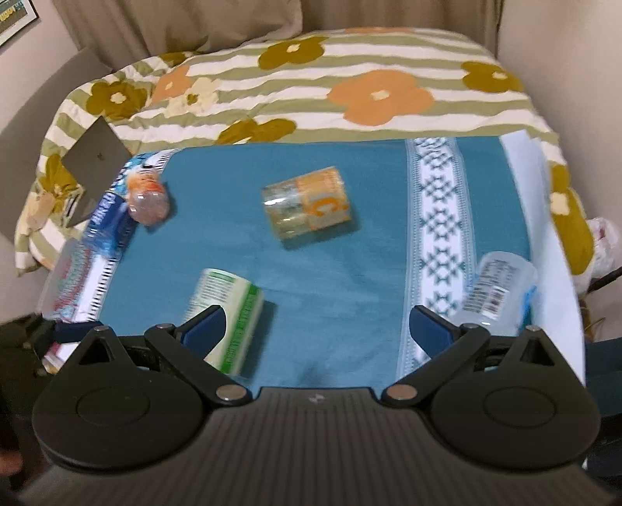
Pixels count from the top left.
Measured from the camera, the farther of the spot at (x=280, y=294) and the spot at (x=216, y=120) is the spot at (x=216, y=120).
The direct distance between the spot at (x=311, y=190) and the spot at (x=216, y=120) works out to 70.2cm.
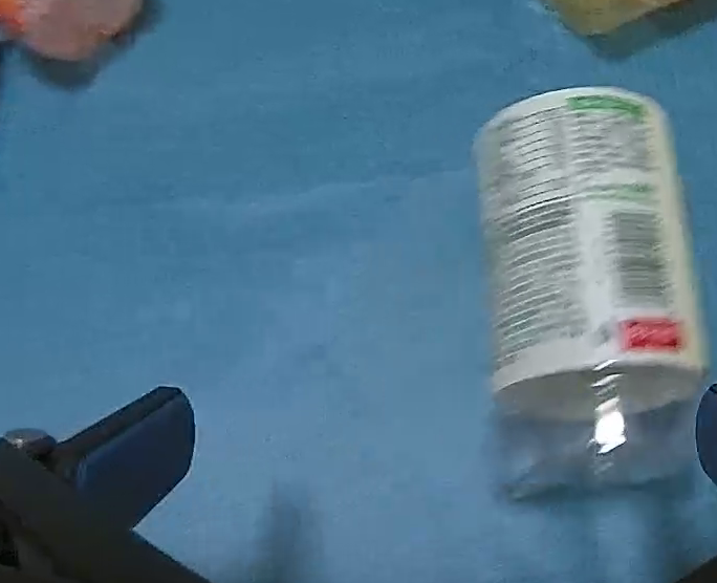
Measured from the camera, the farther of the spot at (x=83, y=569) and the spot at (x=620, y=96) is the spot at (x=620, y=96).
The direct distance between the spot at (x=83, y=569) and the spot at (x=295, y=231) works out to 20.1cm.
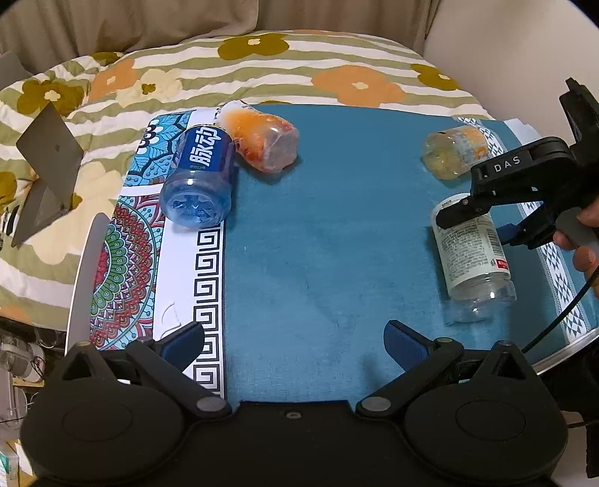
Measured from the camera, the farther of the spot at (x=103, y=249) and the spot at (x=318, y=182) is the spot at (x=318, y=182).
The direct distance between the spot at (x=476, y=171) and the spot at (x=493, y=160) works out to 1.7cm.
